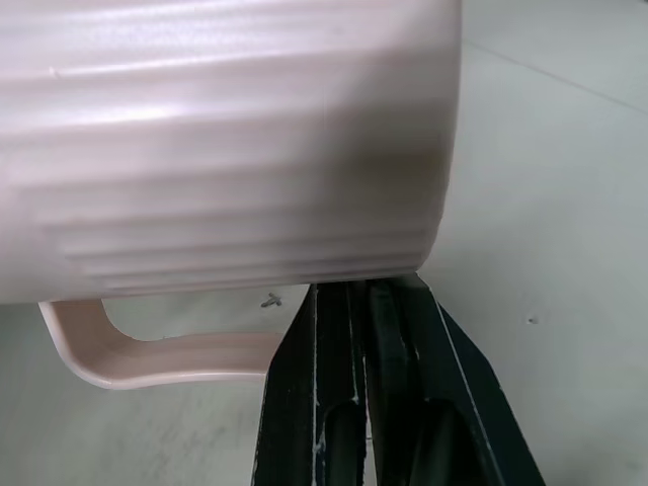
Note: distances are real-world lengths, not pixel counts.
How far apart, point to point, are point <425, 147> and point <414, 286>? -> 3 cm
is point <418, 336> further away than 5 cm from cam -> yep
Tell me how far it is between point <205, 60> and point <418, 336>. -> 5 cm
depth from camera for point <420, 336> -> 6 cm
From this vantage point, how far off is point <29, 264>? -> 6 cm
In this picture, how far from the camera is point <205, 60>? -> 5 cm
